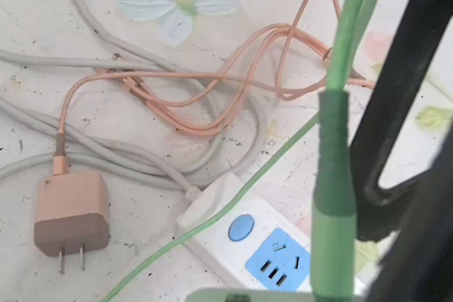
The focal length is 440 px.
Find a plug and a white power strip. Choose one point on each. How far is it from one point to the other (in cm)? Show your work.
Plug: at (72, 203), depth ≈ 28.9 cm
White power strip: at (251, 247), depth ≈ 28.1 cm
Difference across the image ≈ 12.0 cm
Depth difference = 28.9 - 28.1 = 0.8 cm
Distance = √(difference across the image² + depth difference²) = √(12.0² + 0.8²) = 12.0 cm
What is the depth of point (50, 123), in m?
0.346
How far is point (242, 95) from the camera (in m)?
0.372
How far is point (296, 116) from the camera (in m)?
0.367
